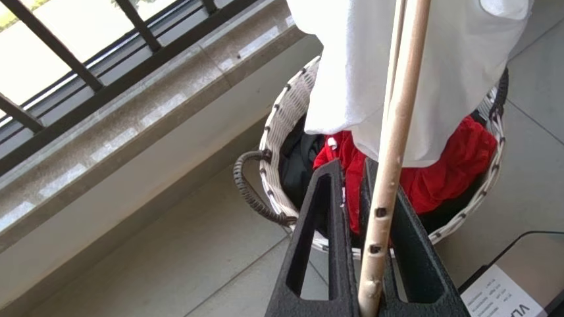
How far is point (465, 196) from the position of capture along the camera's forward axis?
2.045ft

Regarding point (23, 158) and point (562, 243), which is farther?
point (23, 158)

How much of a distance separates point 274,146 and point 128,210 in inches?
18.11

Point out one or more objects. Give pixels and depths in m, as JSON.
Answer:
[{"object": "basket", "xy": [281, 140], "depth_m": 0.749}]

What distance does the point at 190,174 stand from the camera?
105.2 centimetres

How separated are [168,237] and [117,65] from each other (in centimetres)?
42.3

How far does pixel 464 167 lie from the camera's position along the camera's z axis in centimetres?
60.7

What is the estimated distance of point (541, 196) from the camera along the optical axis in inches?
36.07

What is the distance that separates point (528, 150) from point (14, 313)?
4.188 ft

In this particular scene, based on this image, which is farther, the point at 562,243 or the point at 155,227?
the point at 155,227

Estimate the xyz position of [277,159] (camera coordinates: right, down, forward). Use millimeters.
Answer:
(-6, 3, 731)

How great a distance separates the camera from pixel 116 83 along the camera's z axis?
2.823ft

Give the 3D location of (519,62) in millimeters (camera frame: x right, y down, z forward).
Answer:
(609, -247, 1071)

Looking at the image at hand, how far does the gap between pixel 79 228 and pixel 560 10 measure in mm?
1313

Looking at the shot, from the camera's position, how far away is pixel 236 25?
92.9 cm

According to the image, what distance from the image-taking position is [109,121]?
883 mm

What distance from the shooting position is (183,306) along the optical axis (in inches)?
38.51
